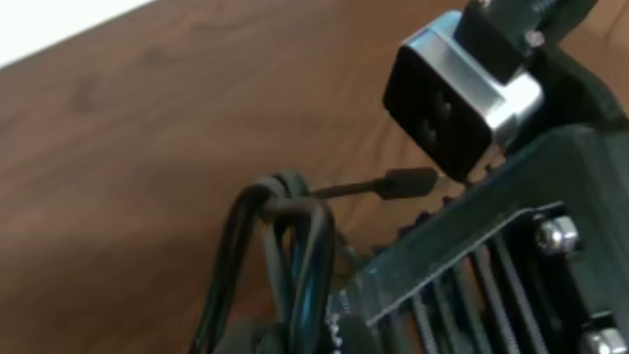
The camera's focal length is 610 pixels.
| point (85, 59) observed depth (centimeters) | 58.6 |
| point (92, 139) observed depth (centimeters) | 51.7 |
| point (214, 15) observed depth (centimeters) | 67.2 |
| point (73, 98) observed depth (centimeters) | 54.7 |
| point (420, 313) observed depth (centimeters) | 11.7 |
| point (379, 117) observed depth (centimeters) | 59.8 |
